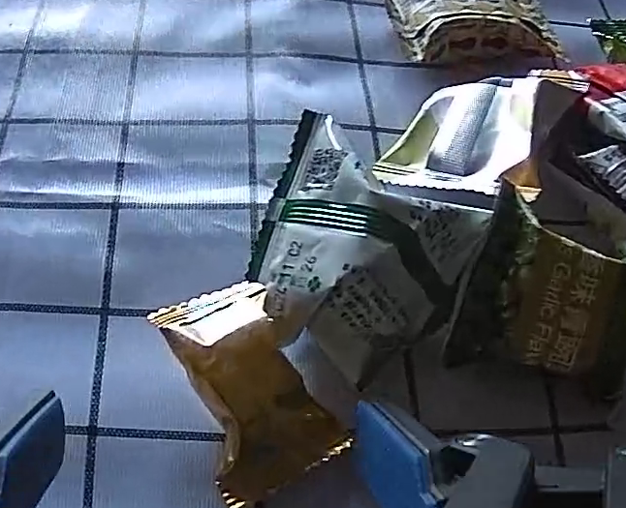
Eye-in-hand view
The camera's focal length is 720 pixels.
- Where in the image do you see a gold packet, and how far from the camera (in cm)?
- <254, 393>, 16.4 cm
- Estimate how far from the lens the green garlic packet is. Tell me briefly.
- The distance between the lens and the green garlic packet is 17.8 cm.
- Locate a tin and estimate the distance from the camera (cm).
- The camera can't see the tin from here.
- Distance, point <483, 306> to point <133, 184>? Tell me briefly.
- distance from point <483, 306> to point <133, 184> is roughly 10.8 cm
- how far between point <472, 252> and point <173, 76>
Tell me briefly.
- A straight line from point <472, 252> to point <173, 76> would be 11.9 cm long.
